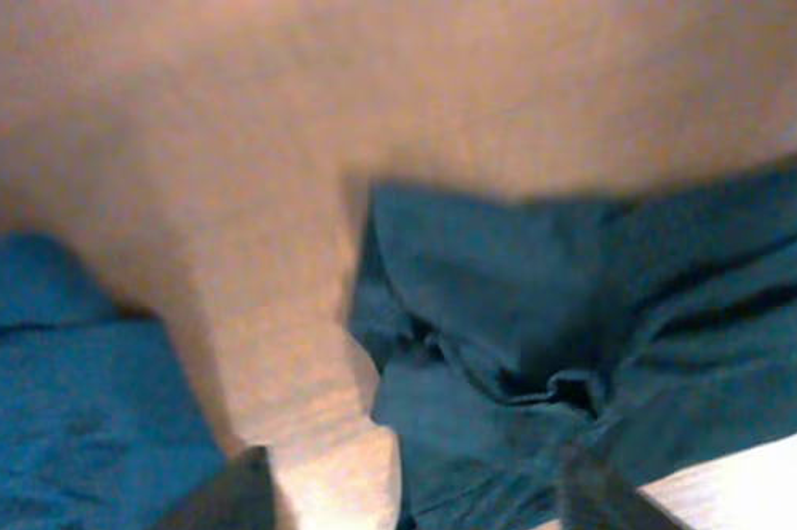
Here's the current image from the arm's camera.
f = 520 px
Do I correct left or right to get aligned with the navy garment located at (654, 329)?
right

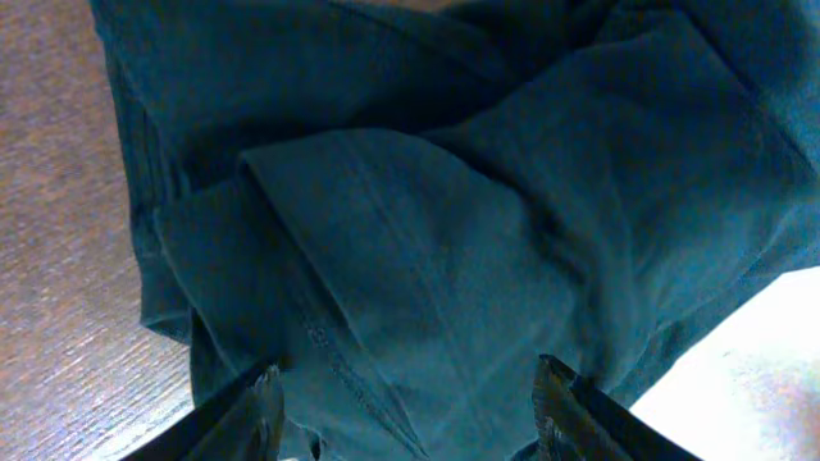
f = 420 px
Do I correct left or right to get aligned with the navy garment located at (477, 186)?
right

